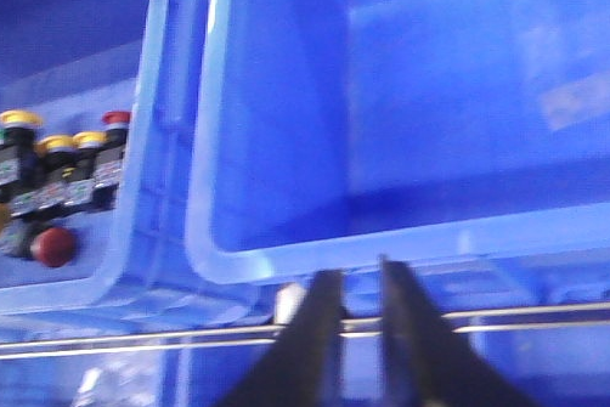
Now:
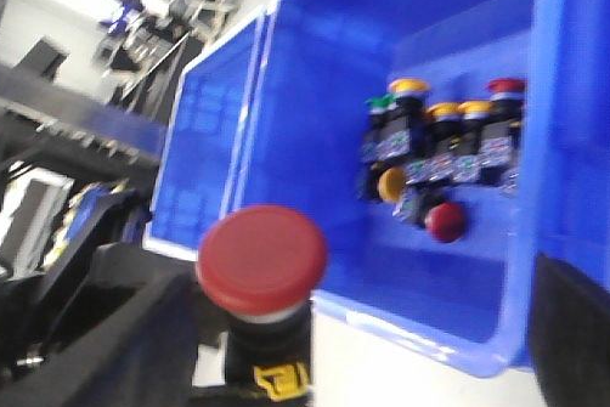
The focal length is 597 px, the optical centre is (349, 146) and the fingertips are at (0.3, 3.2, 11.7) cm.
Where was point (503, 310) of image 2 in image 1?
[109, 246]
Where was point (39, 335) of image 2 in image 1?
out of view
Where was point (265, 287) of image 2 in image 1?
out of view
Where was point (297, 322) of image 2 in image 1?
out of view
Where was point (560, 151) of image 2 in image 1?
[161, 131]
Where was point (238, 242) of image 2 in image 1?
out of view
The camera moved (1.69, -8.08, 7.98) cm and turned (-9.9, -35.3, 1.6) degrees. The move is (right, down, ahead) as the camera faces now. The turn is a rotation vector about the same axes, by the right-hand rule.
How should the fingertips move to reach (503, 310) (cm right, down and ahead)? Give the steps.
In image 1: (109, 246)
Lens distortion: small
Without the rotation = (109, 246) rotated by (9.9, 35.3, -1.6) degrees = (494, 138)
Disparity in y = 138 - 310 = -172 px
Pixels from centre = 138 - 146 = -8 px
Depth = (focal length × move down - pixels from centre × move ahead) / disparity = (597 × (-8.08) - (-8) × 7.98) / (-172) = (-4823.76 - (-63.84)) / (-172) = -4759.92 / (-172) = 27.7 cm
Right of the camera = (x - centre x) × depth / focal length = (503 - 349) × 27.7 / 597 = 7.1 cm
Down from the camera = (y - centre y) × depth / focal length = (310 - 146) × 27.7 / 597 = 7.6 cm
From the fingertips = (right, down, depth) - fingertips = (7.1, 7.6, 27.7) - (0.3, 3.2, 11.7) = (6.8, 4.4, 16.0) cm
Between the fingers? no
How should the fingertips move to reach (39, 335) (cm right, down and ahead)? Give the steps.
In image 1: out of view, so can't triangulate
Depth by eye ≈ 20.2 cm
Right of the camera = (x - centre x) × depth / focal length = (39 - 349) × 20.2 / 597 = -10.5 cm
Down from the camera = (y - centre y) × depth / focal length = (335 - 146) × 20.2 / 597 = 6.4 cm
From the fingertips = (right, down, depth) - fingertips = (-10.5, 6.4, 20.2) - (0.3, 3.2, 11.7) = (-10.8, 3.2, 8.5) cm
Between the fingers? no
